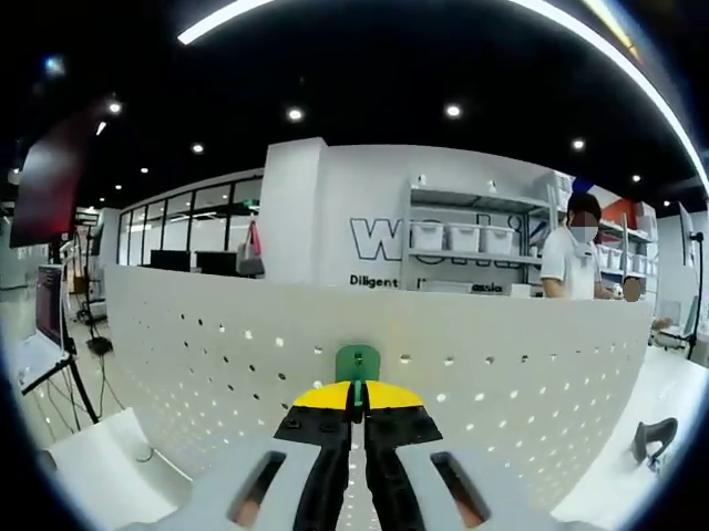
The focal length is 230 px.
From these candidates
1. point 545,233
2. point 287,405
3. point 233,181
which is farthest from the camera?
point 233,181

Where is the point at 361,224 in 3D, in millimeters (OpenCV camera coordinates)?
(39, -548, 2554)

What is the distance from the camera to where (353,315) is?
0.422ft

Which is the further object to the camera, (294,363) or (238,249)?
(238,249)

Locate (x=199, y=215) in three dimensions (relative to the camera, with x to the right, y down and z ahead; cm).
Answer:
(-287.0, -106.1, 345.3)

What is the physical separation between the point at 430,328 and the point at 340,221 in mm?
2555

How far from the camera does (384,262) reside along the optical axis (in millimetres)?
2530

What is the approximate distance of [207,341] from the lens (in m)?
0.152

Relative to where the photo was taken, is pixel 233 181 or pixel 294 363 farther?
pixel 233 181

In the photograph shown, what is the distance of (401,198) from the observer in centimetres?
247.2

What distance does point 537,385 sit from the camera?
10.9cm

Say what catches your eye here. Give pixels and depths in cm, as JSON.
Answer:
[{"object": "green hook assembly", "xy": [357, 362], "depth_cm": 12.4}, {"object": "plate", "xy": [221, 354], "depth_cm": 15.0}]

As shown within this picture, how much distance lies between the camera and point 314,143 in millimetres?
2360

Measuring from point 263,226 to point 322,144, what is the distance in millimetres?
1182

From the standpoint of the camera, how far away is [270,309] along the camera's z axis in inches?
5.44

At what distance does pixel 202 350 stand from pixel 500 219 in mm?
2884

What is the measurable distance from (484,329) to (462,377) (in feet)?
0.105

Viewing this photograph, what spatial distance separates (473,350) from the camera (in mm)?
117
